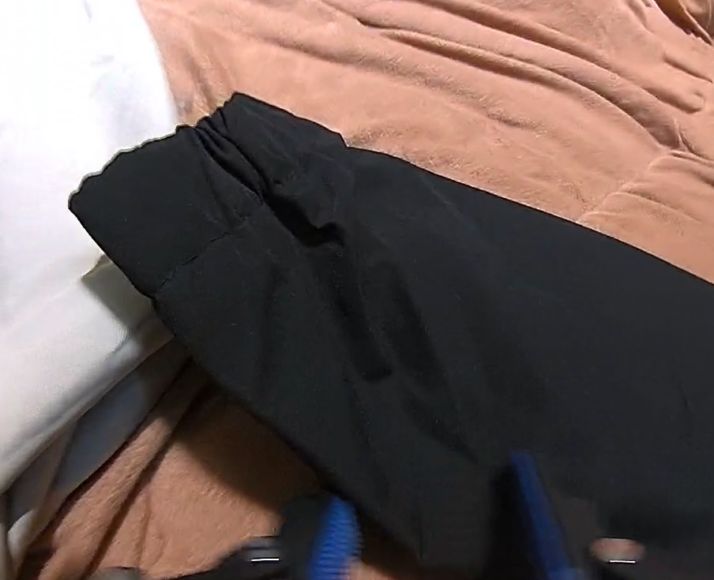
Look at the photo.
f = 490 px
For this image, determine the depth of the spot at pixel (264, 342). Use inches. 4.0in.
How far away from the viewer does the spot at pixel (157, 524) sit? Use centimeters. 10.3cm.
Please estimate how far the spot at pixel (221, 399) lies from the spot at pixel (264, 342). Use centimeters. 3.4cm.
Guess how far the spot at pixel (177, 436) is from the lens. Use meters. 0.117m.
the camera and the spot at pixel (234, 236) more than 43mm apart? Yes.
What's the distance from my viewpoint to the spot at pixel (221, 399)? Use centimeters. 12.4cm.
